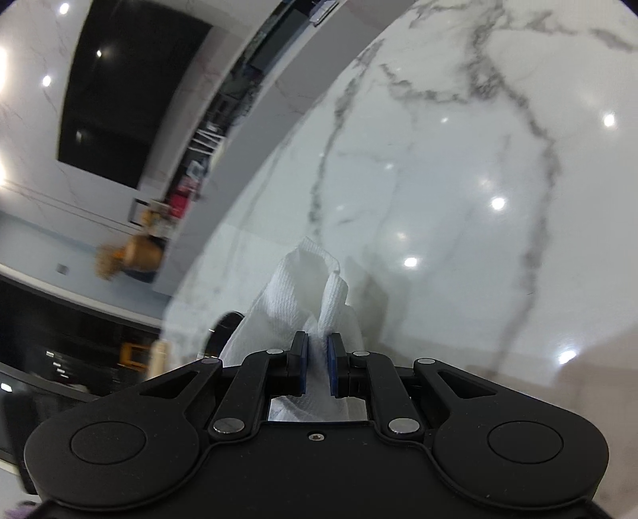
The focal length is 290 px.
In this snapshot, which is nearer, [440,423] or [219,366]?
[440,423]

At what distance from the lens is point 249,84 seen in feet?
4.352

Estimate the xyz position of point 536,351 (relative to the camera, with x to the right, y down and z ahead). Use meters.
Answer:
(0.102, 0.039, 0.107)

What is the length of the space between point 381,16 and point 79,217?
2410 mm

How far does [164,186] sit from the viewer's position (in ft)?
5.852

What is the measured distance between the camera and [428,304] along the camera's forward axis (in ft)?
0.547

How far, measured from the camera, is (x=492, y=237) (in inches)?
5.68

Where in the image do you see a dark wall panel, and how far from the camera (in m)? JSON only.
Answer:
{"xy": [132, 100], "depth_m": 1.166}

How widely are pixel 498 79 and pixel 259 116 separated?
1.274 metres

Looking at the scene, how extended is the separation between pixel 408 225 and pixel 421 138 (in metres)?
0.075

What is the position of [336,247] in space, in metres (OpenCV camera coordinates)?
(0.016, -0.018, 0.255)

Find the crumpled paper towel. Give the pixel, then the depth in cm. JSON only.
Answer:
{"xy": [302, 279], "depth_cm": 15.2}

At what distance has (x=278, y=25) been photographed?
1078mm

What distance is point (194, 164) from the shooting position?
1.659 metres

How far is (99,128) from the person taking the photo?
48.65 inches

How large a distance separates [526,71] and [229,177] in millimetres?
1543

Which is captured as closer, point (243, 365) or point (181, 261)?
point (243, 365)

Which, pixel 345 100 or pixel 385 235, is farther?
pixel 345 100

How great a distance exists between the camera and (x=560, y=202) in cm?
11.3
